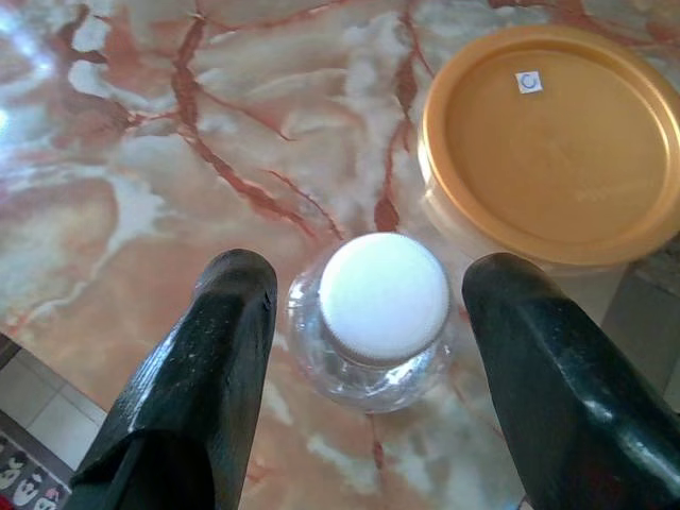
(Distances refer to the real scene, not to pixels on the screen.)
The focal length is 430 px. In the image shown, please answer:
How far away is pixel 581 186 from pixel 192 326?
17.7 cm

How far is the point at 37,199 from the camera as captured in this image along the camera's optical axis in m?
0.241

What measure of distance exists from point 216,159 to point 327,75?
8.7cm

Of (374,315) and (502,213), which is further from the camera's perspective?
(502,213)

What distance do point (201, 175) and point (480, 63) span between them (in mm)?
157

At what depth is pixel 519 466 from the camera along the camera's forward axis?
7.9 centimetres

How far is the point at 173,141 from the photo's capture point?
25.2 centimetres

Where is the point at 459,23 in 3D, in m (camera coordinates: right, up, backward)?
(0.075, 0.148, -0.279)

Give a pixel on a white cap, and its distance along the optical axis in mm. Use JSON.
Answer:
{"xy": [383, 292], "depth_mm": 87}

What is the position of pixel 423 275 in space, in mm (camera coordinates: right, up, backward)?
(16, -5, -87)

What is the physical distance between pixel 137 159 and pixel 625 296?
274 millimetres

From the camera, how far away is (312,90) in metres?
0.263

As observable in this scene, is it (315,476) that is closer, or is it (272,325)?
(272,325)

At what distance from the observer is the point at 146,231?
0.766ft

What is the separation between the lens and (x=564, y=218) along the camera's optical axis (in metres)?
0.178

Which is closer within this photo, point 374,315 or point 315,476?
point 374,315

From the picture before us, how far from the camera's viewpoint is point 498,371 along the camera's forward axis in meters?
0.090

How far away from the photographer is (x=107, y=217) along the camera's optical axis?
23.7 centimetres
